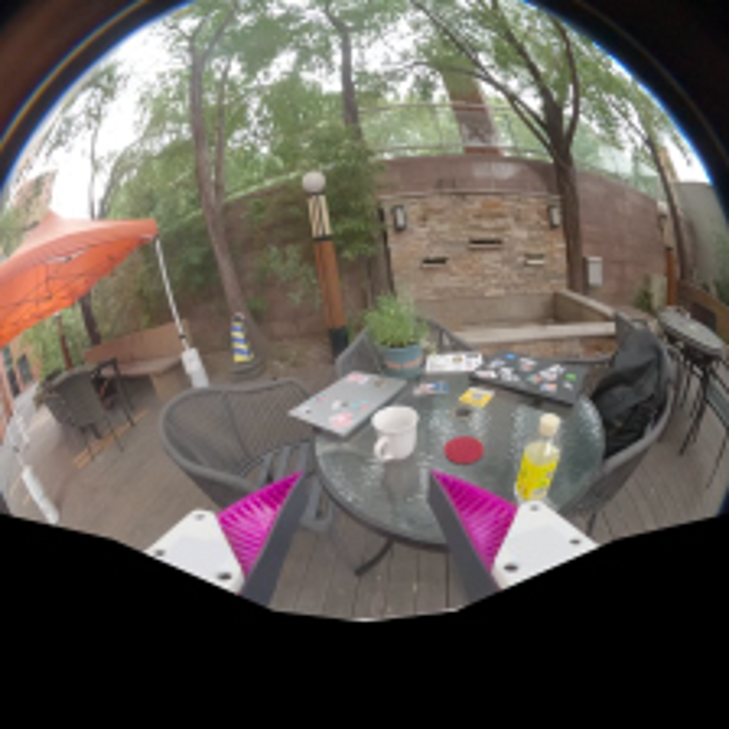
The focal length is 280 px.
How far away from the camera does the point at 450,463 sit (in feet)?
1.742

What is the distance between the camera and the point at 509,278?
10.671ft

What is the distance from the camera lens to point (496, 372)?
0.818 metres

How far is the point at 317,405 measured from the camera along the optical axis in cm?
79.6

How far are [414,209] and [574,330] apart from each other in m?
2.300

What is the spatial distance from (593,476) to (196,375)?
3206 mm

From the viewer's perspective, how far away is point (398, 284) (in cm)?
343.7

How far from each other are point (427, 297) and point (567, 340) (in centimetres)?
199.5

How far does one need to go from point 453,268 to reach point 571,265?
5.986 feet

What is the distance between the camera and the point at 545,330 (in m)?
1.856

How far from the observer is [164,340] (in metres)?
2.772

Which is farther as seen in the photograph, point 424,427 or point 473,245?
point 473,245

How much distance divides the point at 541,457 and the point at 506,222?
3.601 m

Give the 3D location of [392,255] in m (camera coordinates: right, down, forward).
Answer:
(0.315, -1.312, 3.297)

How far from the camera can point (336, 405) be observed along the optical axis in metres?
0.781

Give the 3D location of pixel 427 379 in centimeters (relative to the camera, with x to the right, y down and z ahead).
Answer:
(19.7, 5.2, 89.5)

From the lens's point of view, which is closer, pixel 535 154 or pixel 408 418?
pixel 408 418

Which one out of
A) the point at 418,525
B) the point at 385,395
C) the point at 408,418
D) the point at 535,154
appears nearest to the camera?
the point at 418,525

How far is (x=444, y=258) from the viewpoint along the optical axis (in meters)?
3.258

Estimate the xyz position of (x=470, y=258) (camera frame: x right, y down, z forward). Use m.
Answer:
(1.299, -1.302, 3.223)

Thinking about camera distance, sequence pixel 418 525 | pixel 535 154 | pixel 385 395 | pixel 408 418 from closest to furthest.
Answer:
pixel 418 525, pixel 408 418, pixel 385 395, pixel 535 154

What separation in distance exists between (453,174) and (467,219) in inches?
24.94

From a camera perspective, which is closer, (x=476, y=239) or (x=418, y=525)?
(x=418, y=525)
